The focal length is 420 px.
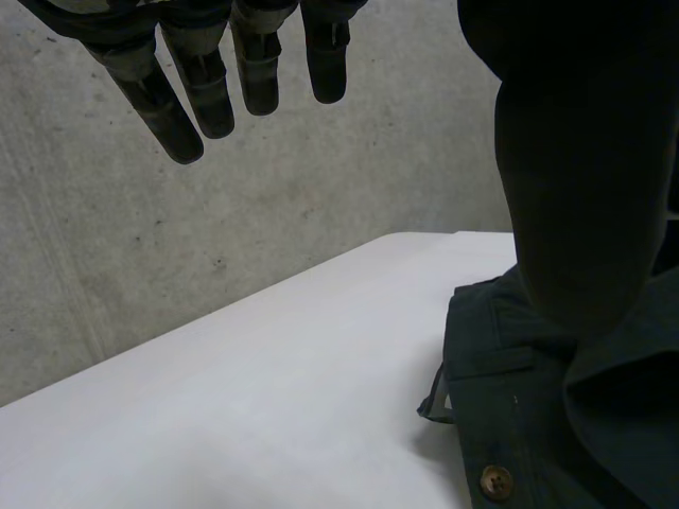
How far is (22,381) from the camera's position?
53.3 centimetres

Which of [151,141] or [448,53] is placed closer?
[151,141]

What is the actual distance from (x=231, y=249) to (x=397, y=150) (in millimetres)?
486

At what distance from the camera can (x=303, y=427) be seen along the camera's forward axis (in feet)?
1.194

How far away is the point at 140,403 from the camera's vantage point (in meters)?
0.458

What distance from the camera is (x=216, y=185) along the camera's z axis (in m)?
0.693

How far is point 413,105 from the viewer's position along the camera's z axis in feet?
3.334

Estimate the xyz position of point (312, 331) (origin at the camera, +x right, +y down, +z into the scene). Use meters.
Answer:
(-0.037, 0.097, 0.551)

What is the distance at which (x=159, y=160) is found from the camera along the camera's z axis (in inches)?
24.68

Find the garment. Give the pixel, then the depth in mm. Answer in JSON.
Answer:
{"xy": [530, 425], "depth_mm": 255}

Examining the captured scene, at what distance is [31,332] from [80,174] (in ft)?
0.713

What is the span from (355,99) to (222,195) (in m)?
0.379

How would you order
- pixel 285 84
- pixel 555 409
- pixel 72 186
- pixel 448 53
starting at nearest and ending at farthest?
pixel 555 409 → pixel 72 186 → pixel 285 84 → pixel 448 53

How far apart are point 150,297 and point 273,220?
9.96 inches

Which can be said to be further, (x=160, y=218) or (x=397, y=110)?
(x=397, y=110)

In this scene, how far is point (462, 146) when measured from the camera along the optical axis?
3.855ft

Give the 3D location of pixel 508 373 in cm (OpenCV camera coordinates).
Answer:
(11.7, 8.0, 28.7)

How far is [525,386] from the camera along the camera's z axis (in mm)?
278
